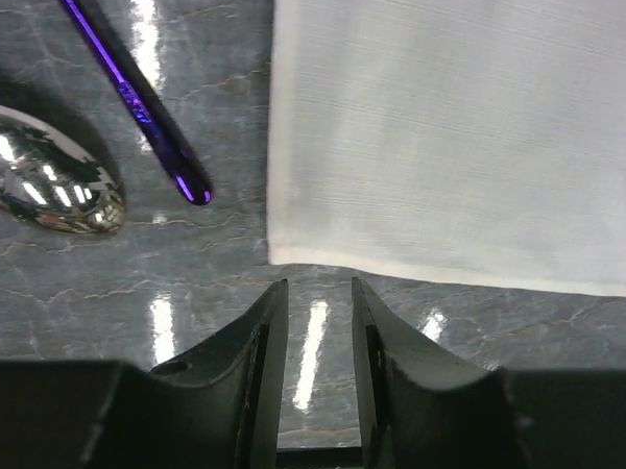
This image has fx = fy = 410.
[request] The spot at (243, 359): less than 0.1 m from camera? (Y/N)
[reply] Y
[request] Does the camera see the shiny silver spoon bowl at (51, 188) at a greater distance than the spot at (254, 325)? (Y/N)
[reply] Y
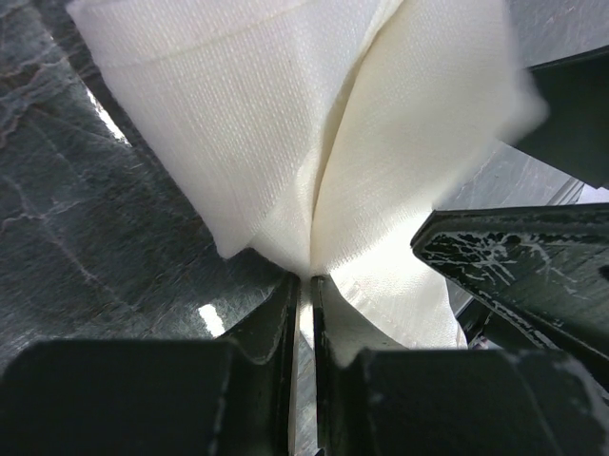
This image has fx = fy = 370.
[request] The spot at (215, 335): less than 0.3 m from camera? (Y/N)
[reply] Y
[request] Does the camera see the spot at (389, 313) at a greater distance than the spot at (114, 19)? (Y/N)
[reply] Y
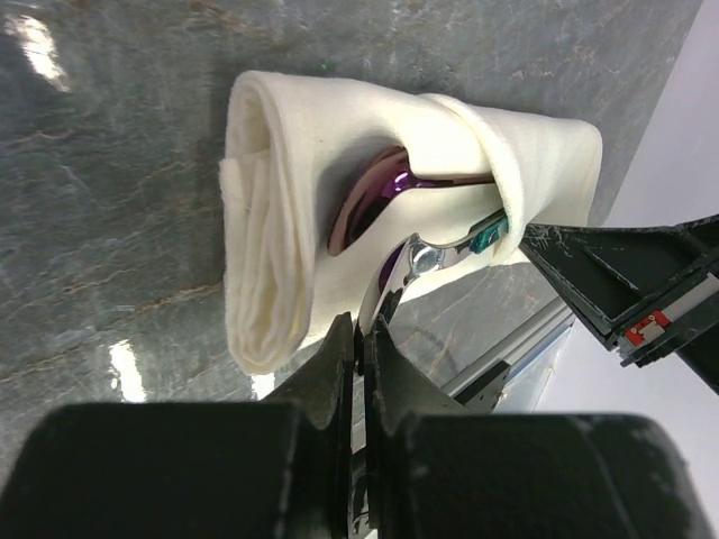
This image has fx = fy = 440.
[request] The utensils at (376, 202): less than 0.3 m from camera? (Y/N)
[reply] Y
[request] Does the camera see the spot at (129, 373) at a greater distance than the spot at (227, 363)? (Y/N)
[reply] N
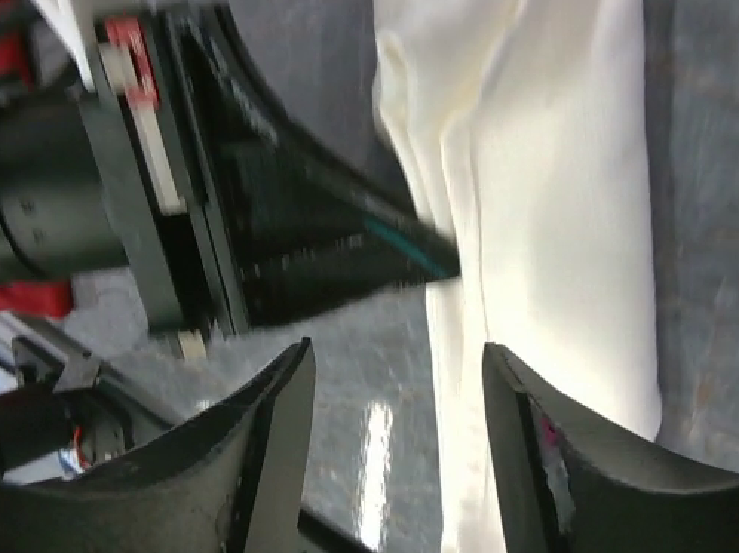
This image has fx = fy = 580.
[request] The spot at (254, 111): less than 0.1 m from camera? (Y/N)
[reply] N
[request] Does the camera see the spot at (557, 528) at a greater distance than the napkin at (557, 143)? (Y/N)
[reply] N
